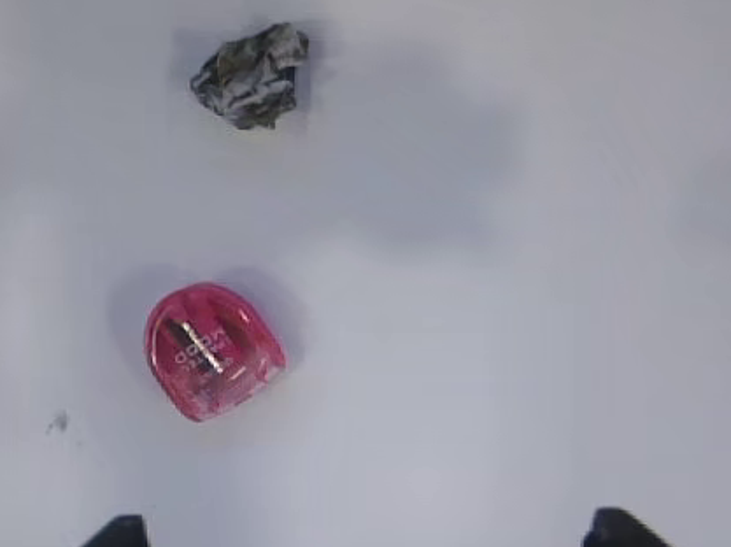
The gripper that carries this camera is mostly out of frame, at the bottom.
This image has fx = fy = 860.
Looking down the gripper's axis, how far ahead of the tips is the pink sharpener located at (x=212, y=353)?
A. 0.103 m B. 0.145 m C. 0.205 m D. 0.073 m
B. 0.145 m
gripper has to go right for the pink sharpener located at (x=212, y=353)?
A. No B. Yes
A. No
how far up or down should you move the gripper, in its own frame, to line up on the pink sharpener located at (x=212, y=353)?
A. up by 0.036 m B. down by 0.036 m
B. down by 0.036 m
